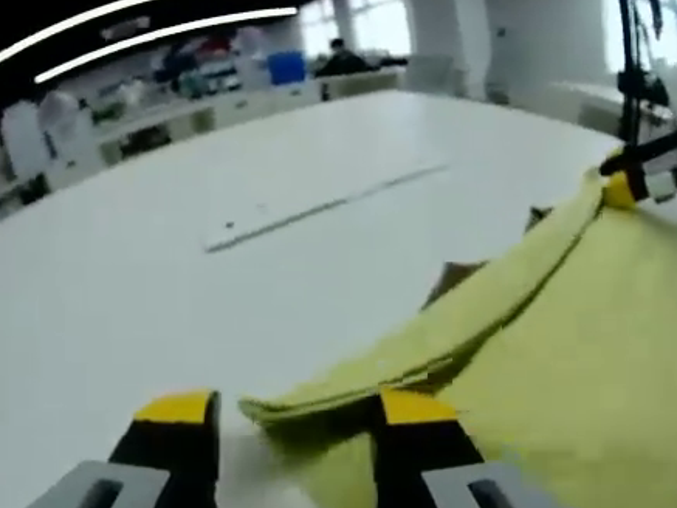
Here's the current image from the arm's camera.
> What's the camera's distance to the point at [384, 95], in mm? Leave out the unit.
900
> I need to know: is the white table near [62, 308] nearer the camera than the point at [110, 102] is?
yes
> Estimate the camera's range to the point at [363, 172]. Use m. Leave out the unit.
0.344
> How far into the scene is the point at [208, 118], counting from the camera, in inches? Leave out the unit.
78.9
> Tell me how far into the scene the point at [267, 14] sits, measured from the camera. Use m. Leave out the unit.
4.961
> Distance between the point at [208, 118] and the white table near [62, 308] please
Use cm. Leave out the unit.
216.4
